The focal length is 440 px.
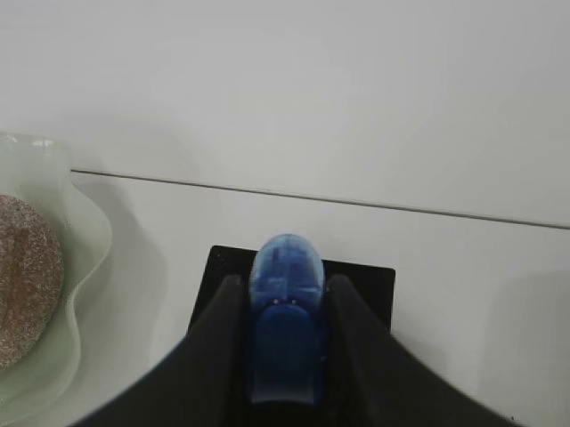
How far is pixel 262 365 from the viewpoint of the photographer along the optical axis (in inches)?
3.71

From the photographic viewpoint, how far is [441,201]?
0.279 m

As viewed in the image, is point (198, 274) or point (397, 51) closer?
point (198, 274)

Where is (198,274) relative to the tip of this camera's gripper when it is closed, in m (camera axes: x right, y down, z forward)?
(-0.056, 0.024, 0.159)

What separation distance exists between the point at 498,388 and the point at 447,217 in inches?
3.86

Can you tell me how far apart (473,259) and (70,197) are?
252 mm

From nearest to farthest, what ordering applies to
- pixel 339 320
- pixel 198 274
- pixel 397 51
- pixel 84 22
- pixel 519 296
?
pixel 339 320 < pixel 519 296 < pixel 198 274 < pixel 397 51 < pixel 84 22

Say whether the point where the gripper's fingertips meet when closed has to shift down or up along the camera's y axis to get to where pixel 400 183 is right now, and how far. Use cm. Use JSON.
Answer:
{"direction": "up", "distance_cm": 3.4}

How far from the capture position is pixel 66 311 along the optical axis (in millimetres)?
280

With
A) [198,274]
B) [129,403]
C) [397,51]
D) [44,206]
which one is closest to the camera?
[129,403]

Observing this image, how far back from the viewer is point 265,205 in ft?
0.969

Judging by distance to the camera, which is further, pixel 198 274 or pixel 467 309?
pixel 198 274

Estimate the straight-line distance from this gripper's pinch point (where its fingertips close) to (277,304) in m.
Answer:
0.028

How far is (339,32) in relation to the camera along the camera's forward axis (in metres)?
0.358

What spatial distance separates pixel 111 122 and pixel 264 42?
0.459ft

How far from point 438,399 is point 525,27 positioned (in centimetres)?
34.8

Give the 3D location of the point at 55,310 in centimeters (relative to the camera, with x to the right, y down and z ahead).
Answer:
(-14.7, 7.2, 27.9)

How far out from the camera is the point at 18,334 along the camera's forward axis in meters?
0.253

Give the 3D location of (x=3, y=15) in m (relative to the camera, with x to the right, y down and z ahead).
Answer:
(-0.277, -0.177, 0.429)

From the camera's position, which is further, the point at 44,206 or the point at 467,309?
the point at 44,206

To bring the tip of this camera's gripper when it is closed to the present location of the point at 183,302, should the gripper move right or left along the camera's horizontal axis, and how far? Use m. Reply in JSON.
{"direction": "left", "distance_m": 0.063}

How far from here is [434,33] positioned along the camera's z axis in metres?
0.343

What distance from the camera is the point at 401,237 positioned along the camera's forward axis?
0.891 feet

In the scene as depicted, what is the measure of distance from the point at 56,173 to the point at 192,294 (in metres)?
0.125

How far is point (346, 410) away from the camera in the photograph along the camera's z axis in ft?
0.267

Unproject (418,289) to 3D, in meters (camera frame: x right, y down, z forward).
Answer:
(0.076, 0.054, 0.256)

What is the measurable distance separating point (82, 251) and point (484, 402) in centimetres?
25.8
